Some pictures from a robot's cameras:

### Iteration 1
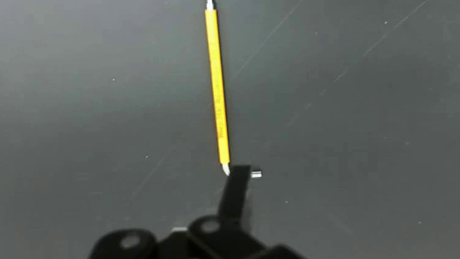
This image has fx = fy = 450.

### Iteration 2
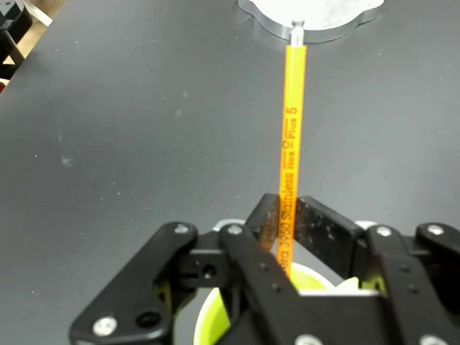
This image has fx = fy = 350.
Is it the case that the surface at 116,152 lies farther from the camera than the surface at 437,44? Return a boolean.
false

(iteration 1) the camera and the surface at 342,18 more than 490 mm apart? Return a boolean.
false

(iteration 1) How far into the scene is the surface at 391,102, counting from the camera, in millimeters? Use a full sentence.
The surface at 391,102 has a depth from the camera of 365 mm.

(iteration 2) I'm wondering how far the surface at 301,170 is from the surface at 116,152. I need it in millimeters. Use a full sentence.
A string stretched from the surface at 116,152 to the surface at 301,170 would measure 189 mm.

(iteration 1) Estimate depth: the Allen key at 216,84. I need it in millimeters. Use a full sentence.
Measured from the camera, the Allen key at 216,84 is 370 mm away.

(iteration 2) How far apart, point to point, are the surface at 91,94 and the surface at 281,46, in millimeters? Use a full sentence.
The direct distance between the surface at 91,94 and the surface at 281,46 works out to 237 mm.

